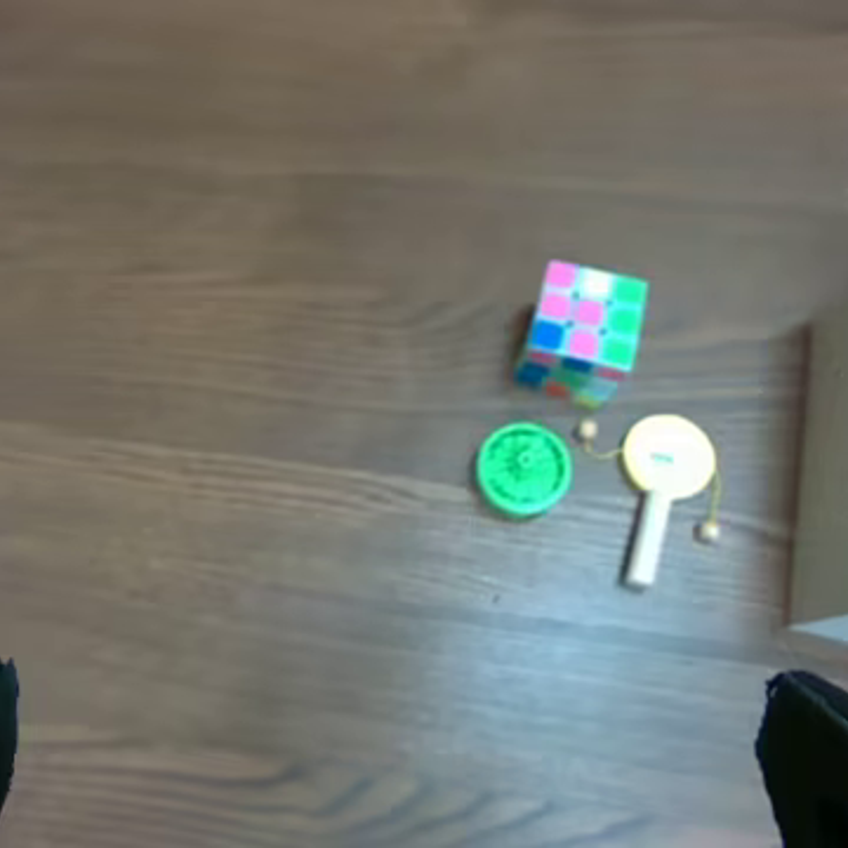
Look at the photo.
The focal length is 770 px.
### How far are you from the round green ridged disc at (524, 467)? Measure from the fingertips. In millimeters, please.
Around 337 millimeters to the round green ridged disc at (524, 467).

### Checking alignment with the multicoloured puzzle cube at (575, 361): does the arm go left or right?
Easy: right.

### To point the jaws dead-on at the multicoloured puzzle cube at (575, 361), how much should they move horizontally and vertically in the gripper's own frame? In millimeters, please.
The sideways and vertical offset from the gripper's axis to the multicoloured puzzle cube at (575, 361) is 97 millimeters to the right and 77 millimeters down.

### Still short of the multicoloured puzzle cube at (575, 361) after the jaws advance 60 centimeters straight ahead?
No

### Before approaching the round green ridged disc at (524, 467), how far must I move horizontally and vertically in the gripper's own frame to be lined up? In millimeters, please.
Aligning the claw with the round green ridged disc at (524, 467) in the tool frame takes 71 millimeters to the right and 134 millimeters down.

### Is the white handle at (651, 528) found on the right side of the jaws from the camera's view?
Yes

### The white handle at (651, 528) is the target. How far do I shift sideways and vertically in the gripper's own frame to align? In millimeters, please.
The sideways and vertical offset from the gripper's axis to the white handle at (651, 528) is 141 millimeters to the right and 163 millimeters down.

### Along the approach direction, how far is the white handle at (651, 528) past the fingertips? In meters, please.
Estimated 0.283 meters.

